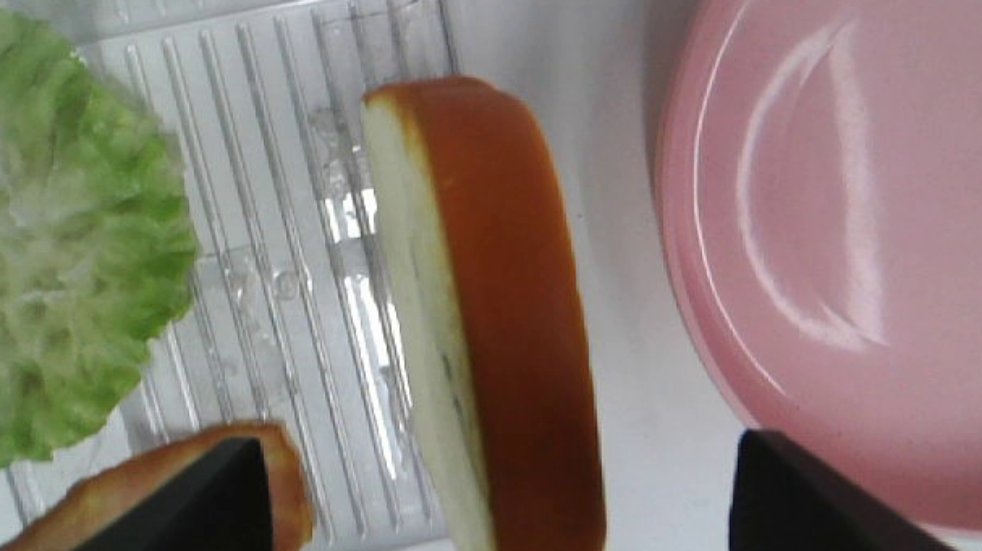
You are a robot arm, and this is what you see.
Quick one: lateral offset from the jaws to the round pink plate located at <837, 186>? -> right: 0.104 m
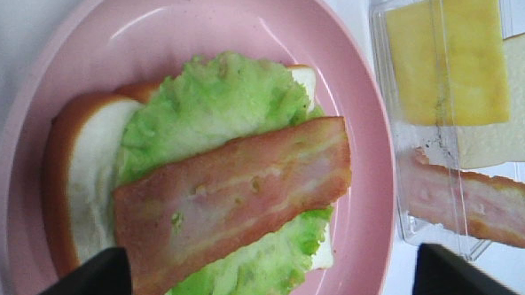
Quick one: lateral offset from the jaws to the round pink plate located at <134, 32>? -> left: 0.052 m
